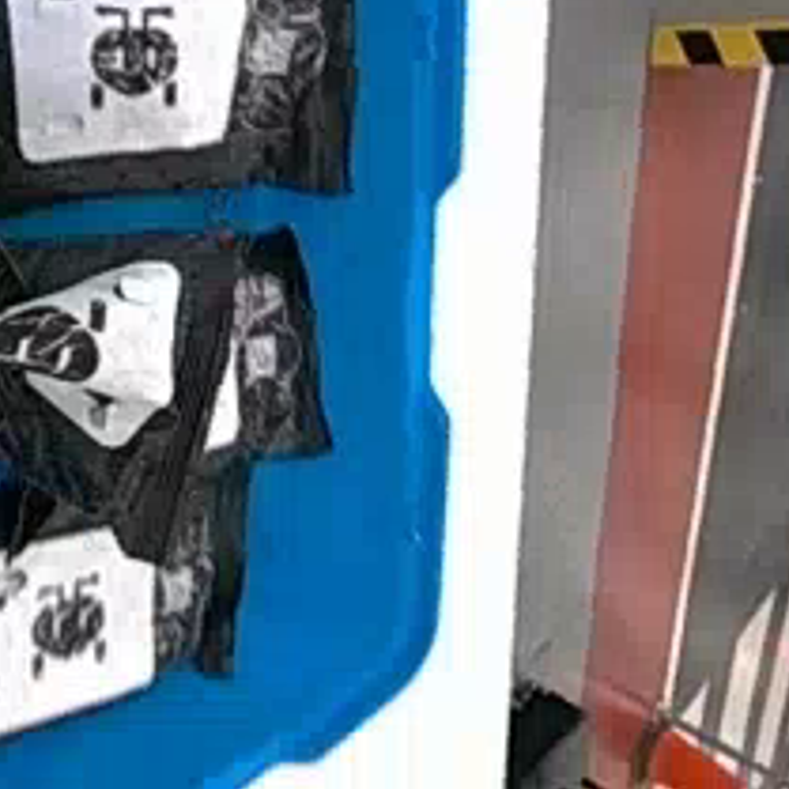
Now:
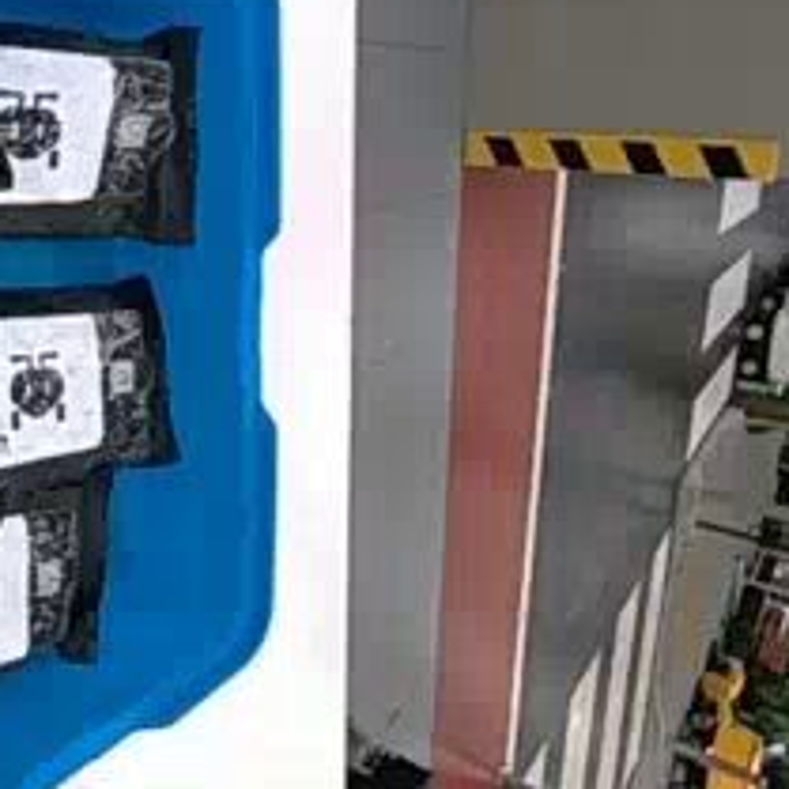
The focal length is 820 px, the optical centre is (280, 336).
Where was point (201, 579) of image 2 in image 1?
[354, 584]
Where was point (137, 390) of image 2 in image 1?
[281, 372]
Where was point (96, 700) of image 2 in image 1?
[231, 728]
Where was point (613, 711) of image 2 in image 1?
[785, 652]
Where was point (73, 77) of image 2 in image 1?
out of view
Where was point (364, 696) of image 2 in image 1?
[521, 627]
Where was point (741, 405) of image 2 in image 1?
out of view
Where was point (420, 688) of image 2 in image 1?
[576, 622]
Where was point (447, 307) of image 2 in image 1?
[623, 225]
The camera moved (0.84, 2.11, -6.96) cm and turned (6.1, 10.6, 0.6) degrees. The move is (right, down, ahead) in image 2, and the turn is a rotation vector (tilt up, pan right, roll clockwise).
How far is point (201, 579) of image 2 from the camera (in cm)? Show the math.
Match in image 1: (354, 584)
Lens distortion: small
With the camera's turn undone = (354, 584) rotated by (-6.1, -10.6, -0.6) degrees = (205, 683)
Parallax in y = 683 - 579 = 104 px
Pixels from centre = 683 - 336 = 347 px
Depth = (focal length * move down - pixels from centre * move ahead) / parallax = (820 * 2.11 - 347 * (-6.96)) / 104 = (1730.2 - (-2415.12)) / 104 = 4145.32 / 104 = 39.9 cm
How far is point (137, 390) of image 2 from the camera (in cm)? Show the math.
Match in image 1: (281, 372)
Lens distortion: small
With the camera's turn undone = (281, 372) rotated by (-6.1, -10.6, -0.6) degrees = (127, 463)
Parallax in y = 463 - 390 = 73 px
Pixels from centre = 463 - 336 = 127 px
Depth = (focal length * move down - pixels from centre * move ahead) / parallax = (820 * 2.11 - 127 * (-6.96)) / 73 = (1730.2 - (-883.92)) / 73 = 2614.12 / 73 = 35.8 cm
